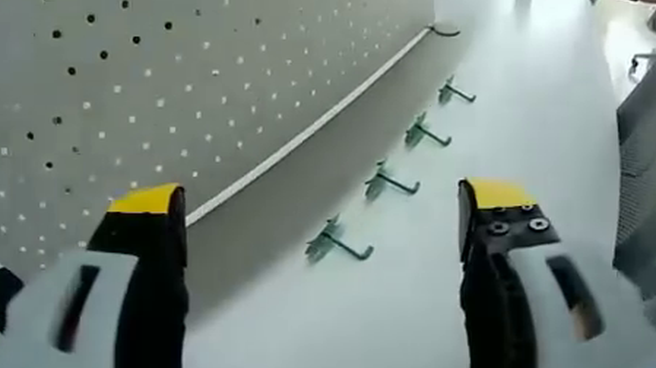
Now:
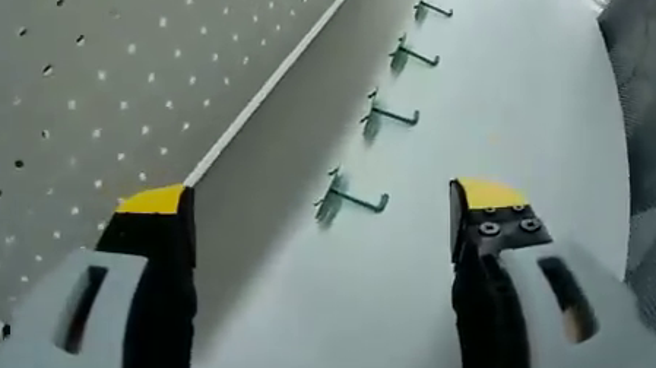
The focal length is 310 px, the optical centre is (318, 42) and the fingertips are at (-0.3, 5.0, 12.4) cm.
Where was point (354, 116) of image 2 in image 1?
[360, 178]
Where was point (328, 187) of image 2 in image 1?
[322, 231]
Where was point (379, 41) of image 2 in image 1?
[401, 116]
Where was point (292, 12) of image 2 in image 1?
[326, 83]
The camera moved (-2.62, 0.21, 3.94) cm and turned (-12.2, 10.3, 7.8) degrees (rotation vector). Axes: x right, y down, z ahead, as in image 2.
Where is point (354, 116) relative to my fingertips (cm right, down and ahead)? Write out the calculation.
Match in image 1: (360, 178)
Lens distortion: too large to triangulate
Depth ≈ 25.7 cm
Right of the camera = (x - centre x) × depth / focal length = (354 - 318) × 25.7 / 310 = 3.0 cm
Down from the camera = (y - centre y) × depth / focal length = (116 - 42) × 25.7 / 310 = 6.1 cm
Offset = (right, down, depth) - fingertips = (3.0, 6.1, 25.7) - (-0.3, 5.0, 12.4) = (3.3, 1.1, 13.3) cm
Would the fingertips close on that exact spot? no
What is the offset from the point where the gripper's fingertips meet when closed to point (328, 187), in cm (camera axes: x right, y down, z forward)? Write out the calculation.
Match in image 1: (322, 231)
Lens distortion: too large to triangulate
Depth ≈ 20.6 cm
Right of the camera ≈ 0.7 cm
Down from the camera ≈ 10.4 cm
Offset = (right, down, depth) - fingertips = (0.7, 10.4, 20.6) - (-0.3, 5.0, 12.4) = (1.0, 5.4, 8.2) cm
Would the fingertips close on that exact spot? no
